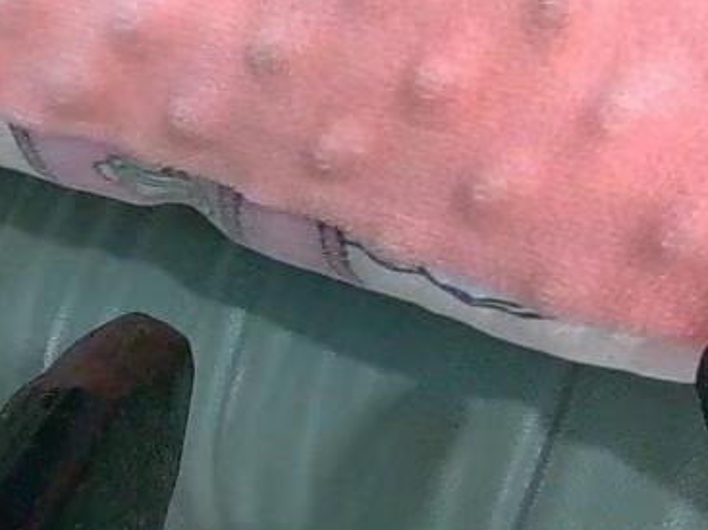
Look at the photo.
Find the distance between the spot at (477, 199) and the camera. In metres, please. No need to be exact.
0.12
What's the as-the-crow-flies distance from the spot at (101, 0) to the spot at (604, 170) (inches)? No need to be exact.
4
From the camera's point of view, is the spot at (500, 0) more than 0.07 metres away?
Yes.
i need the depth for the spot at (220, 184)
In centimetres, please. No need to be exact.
15
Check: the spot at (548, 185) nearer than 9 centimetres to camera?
No.
